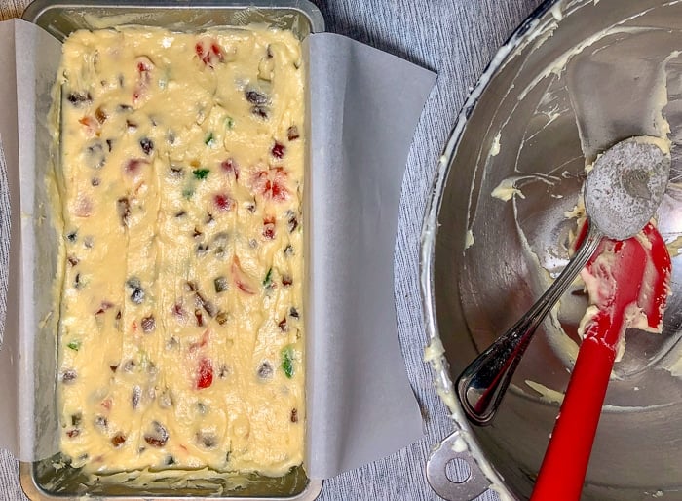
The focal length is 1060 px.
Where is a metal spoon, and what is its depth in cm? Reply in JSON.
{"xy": [607, 216], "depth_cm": 52.6}
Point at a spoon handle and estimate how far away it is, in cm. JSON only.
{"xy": [513, 343], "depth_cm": 49.0}
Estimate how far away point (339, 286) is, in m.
0.563
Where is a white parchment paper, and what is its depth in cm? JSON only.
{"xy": [357, 251], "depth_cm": 58.4}
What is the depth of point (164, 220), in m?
0.585
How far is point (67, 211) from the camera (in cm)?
58.5
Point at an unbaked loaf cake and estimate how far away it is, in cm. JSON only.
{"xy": [182, 250], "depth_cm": 58.7}
